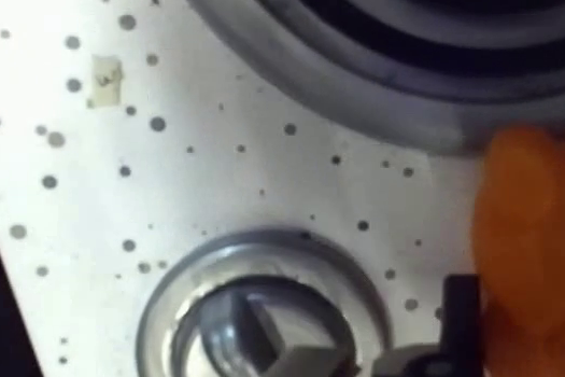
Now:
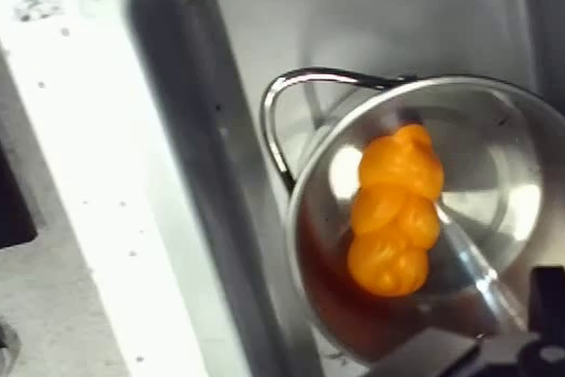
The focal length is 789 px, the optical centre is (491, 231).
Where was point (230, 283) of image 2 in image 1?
out of view
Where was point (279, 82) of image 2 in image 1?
out of view
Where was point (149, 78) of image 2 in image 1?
out of view
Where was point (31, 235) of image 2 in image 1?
out of view
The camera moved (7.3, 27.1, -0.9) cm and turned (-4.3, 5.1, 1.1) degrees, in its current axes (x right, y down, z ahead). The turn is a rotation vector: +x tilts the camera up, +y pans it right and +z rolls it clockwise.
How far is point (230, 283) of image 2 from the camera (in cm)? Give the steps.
Match in image 1: out of view, so can't triangulate
Estimated depth: about 29.9 cm
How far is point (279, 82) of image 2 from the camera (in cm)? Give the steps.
Match in image 1: out of view, so can't triangulate
Estimated depth: about 30.2 cm
